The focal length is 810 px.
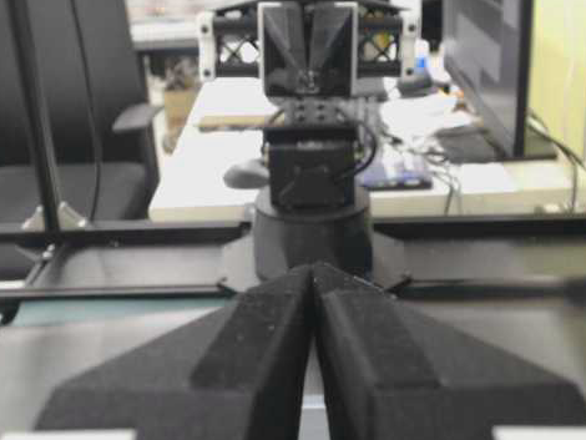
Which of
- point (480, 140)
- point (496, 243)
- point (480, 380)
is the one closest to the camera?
point (480, 380)

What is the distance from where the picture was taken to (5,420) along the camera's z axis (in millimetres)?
619

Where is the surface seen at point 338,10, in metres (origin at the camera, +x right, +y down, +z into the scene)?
(0.034, -0.155, 0.606)

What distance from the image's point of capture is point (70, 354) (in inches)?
27.45

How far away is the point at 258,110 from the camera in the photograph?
1416 millimetres

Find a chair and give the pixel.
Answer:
(56,86)

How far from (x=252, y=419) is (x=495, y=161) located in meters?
1.16

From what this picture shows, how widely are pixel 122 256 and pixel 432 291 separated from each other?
1.101 ft

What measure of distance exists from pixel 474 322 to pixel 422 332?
63.3cm

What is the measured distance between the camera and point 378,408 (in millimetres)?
81

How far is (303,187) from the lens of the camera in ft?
2.35

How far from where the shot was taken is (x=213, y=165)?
1202mm

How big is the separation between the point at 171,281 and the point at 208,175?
1.208 feet

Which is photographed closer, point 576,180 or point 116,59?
point 576,180

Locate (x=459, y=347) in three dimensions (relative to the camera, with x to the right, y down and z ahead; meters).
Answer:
(0.020, 0.016, 0.099)

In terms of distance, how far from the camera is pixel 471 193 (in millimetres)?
1097

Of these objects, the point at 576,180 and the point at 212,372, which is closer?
the point at 212,372

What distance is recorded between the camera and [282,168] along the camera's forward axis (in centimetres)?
70.6
